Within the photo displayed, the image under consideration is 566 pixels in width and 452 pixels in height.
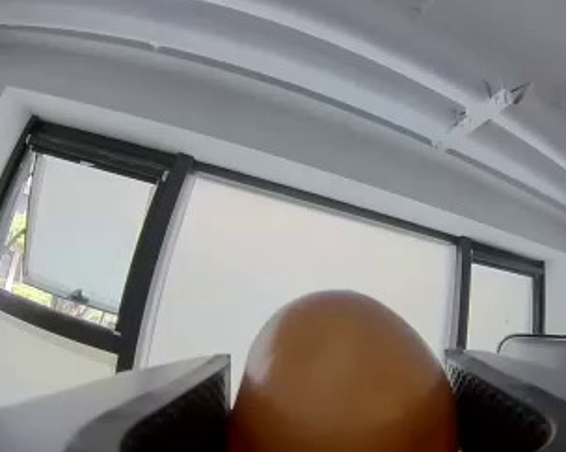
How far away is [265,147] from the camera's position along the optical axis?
1095 millimetres

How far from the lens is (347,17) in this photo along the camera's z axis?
68.3 cm

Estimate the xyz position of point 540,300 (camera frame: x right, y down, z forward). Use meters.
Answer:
(1.840, 0.577, 1.481)

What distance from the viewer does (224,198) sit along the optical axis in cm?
137.2

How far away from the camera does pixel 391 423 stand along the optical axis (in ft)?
0.209

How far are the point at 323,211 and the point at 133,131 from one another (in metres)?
0.958

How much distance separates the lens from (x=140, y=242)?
46.24 inches

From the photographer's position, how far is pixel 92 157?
123.7 centimetres

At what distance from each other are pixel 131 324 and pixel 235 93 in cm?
102.9

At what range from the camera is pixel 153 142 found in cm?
122.3

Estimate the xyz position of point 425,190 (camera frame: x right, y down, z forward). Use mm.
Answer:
(657, -166, 1187)

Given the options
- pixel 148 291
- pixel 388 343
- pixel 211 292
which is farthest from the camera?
pixel 211 292

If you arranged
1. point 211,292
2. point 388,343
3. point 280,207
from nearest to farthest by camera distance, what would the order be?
point 388,343 < point 211,292 < point 280,207

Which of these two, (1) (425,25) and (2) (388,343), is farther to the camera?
(1) (425,25)

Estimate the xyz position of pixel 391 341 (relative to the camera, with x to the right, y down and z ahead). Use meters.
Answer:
(0.033, 0.036, 0.079)

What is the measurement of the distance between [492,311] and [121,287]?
83.63 inches

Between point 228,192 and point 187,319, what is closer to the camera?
point 187,319

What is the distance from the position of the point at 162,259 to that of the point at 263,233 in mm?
467

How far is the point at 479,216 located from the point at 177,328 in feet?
5.092

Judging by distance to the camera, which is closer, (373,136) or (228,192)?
(373,136)

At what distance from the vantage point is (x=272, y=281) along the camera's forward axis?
4.357ft

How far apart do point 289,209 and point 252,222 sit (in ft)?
0.646

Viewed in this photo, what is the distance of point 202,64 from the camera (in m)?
1.018
